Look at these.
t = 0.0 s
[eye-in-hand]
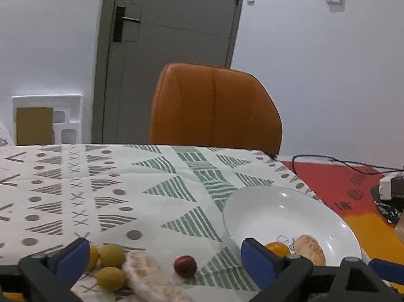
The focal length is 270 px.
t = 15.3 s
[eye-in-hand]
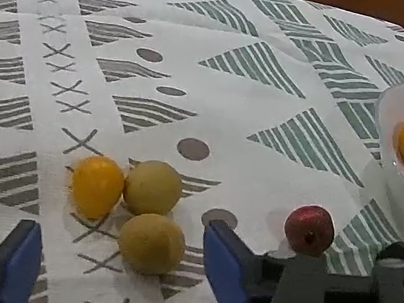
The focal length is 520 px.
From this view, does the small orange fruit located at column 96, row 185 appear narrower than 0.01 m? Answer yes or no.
no
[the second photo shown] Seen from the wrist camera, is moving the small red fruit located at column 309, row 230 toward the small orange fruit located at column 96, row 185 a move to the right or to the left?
left
